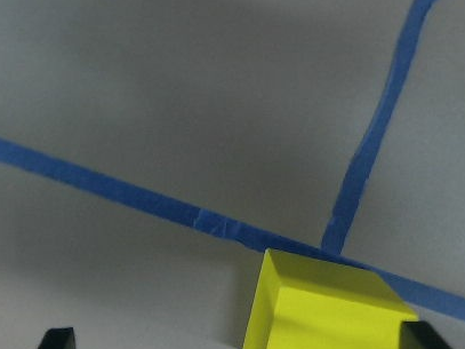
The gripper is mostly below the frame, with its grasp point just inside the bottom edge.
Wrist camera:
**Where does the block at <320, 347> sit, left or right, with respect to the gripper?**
Right.

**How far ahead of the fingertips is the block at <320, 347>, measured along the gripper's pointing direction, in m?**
Around 0.027 m.

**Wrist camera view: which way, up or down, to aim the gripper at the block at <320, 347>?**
Down.

